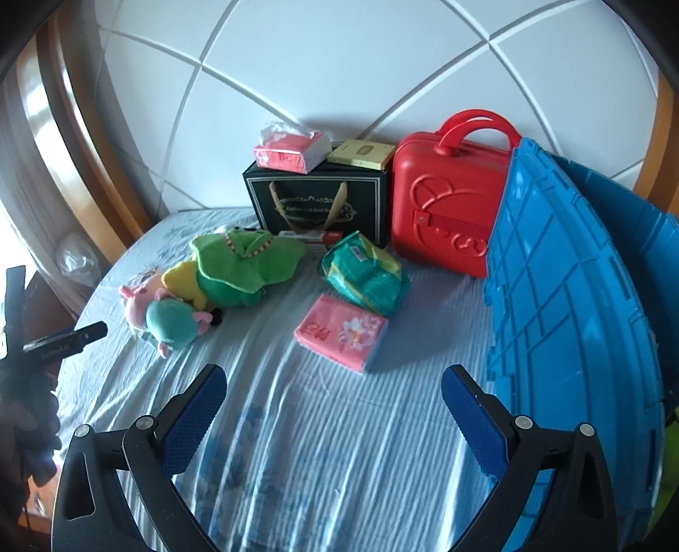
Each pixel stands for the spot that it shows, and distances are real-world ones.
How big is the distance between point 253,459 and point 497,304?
1.330 ft

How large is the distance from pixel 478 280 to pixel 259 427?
1.573 ft

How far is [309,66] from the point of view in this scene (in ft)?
1.229

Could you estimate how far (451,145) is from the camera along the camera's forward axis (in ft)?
1.046

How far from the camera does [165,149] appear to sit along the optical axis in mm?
582

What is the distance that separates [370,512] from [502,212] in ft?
1.477

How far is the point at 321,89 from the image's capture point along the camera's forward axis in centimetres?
41.6

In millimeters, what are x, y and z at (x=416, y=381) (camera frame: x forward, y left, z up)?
(374, -126, -140)

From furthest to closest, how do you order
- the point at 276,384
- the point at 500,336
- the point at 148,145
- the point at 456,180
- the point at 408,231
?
the point at 148,145, the point at 408,231, the point at 276,384, the point at 456,180, the point at 500,336

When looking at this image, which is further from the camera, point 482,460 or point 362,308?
point 362,308

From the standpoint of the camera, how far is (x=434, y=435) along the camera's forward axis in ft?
1.048

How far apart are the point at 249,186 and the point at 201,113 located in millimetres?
282

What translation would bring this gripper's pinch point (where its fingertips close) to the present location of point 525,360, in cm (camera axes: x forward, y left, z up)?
(6.0, -17.6, -2.8)

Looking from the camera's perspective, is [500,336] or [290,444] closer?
[500,336]

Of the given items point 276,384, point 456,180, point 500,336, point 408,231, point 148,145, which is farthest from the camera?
point 148,145

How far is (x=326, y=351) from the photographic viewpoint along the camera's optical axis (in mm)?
374

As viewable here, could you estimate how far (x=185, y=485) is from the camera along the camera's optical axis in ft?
0.939

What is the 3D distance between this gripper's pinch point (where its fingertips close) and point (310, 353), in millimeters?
304

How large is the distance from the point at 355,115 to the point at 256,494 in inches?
27.47

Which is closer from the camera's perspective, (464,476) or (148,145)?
(464,476)

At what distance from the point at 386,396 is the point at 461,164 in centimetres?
36.3

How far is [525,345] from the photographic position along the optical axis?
196mm

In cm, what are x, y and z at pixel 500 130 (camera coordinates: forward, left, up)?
(26.7, -23.7, 22.9)

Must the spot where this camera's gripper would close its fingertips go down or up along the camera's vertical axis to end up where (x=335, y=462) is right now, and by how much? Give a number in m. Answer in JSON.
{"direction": "down", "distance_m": 0.206}

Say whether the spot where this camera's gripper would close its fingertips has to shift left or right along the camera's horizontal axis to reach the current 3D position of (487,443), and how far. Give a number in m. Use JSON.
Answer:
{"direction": "right", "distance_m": 0.050}

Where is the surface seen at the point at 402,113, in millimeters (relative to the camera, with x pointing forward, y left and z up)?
(423, -135, 353)

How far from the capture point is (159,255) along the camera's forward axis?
0.639 m
